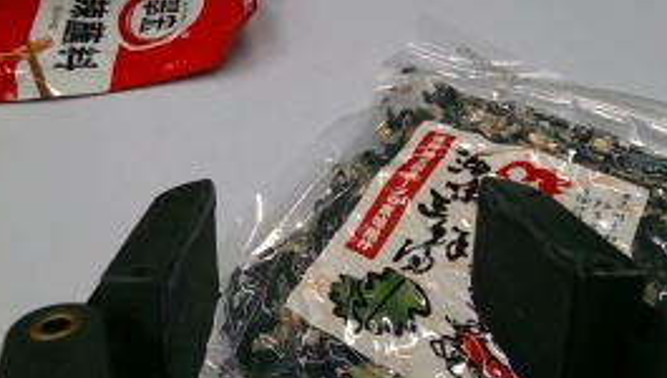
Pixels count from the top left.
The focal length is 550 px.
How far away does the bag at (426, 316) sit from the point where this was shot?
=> 19.7 centimeters
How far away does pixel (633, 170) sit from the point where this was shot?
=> 23.6 centimeters
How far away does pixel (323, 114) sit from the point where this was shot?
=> 29.6 centimeters
